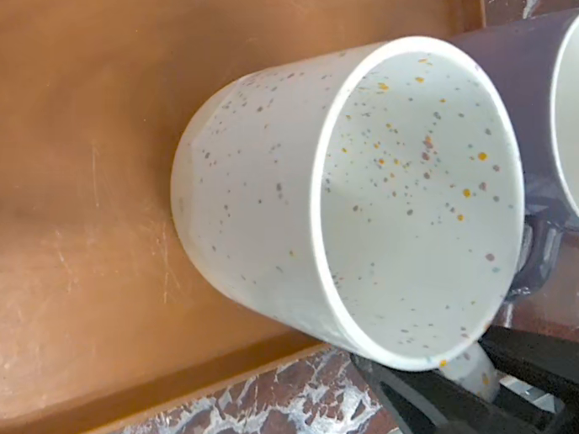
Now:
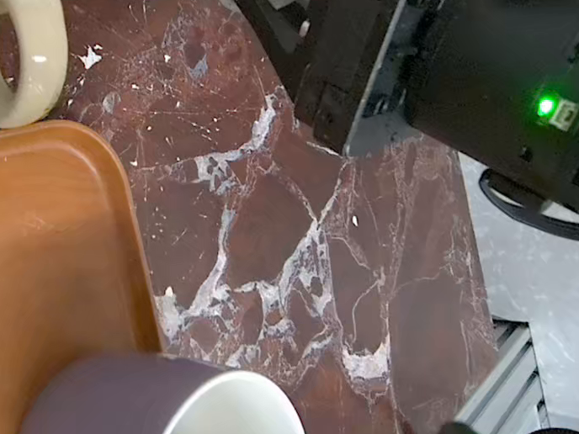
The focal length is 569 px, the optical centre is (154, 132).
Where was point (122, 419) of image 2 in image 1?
[517, 34]
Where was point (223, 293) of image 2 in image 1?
hidden
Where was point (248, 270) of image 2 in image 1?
hidden
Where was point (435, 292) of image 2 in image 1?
out of view
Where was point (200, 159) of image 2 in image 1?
out of view
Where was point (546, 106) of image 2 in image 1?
out of view
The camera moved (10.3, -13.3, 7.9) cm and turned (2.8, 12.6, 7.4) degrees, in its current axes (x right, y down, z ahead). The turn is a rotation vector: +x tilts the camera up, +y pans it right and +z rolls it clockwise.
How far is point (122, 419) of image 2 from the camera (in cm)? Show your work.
Match in image 1: (517, 34)
Lens distortion: small, but non-square pixels can throw off triangulation
Depth ≈ 19.1 cm
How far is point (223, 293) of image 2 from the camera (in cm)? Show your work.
Match in image 1: hidden, so can't triangulate
Depth ≈ 32.3 cm
